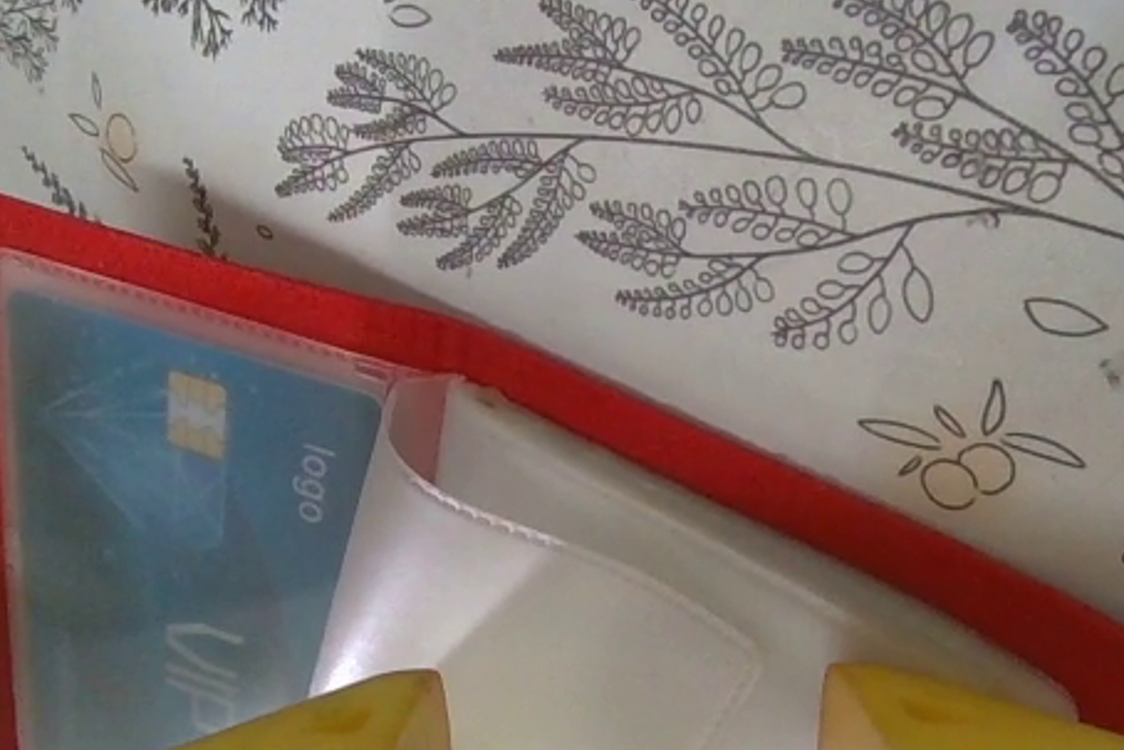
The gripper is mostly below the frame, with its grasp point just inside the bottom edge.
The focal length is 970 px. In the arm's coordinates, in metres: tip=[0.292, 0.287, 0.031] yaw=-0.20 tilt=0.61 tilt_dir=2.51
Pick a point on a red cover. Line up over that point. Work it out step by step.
Red cover: pixel (731, 474)
Spot straight below the gripper: (693, 661)
Offset right in the picture ≈ 0.002 m
Offset up in the picture ≈ 0.020 m
Picture right, in the arm's axes = (cos(yaw), sin(yaw)) = (cos(-0.20), sin(-0.20)) = (0.980, -0.199)
Picture up, in the arm's axes = (-sin(yaw), cos(yaw)) = (0.199, 0.980)
Move = offset right × picture right + offset up × picture up = 0.002 × (0.980, -0.199) + 0.020 × (0.199, 0.980) = (0.006, 0.019) m
Target = tip + move = (0.292, 0.287) + (0.006, 0.019) = (0.298, 0.306) m
Distance to move = √(0.006² + 0.019²) = 0.01992 m
Already lined up (within 0.02 m)? 0.01992 < 0.02, so yes
